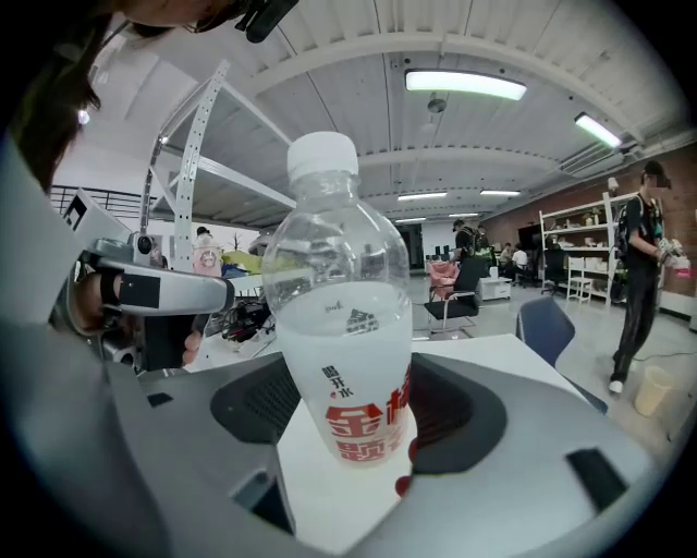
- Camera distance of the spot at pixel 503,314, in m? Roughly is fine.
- 2.12 m
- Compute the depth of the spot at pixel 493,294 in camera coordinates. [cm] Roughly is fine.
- 279 cm
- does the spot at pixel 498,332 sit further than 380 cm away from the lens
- no
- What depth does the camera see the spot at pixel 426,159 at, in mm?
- 2474 mm
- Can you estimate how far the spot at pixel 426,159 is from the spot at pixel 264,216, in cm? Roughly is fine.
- 289 cm
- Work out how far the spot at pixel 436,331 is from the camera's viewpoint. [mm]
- 2045 mm
